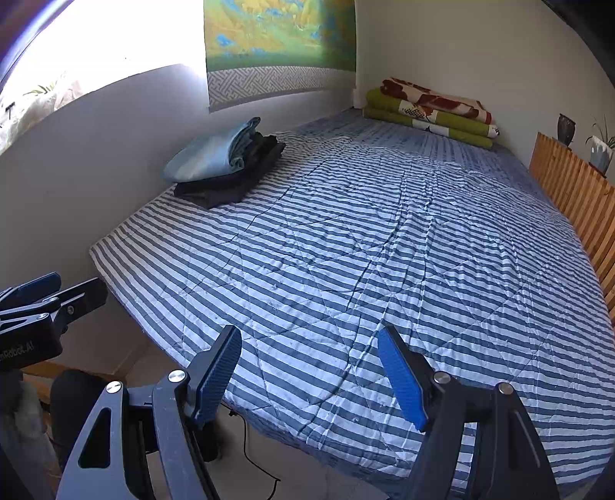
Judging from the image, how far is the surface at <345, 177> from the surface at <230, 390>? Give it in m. 0.570m
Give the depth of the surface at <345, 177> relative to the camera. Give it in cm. 61.2cm
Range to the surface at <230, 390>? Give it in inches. 9.3in
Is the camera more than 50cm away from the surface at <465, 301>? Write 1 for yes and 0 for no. 0
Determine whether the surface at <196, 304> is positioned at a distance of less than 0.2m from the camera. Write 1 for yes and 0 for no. 0
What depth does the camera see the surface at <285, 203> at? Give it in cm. 52.9cm
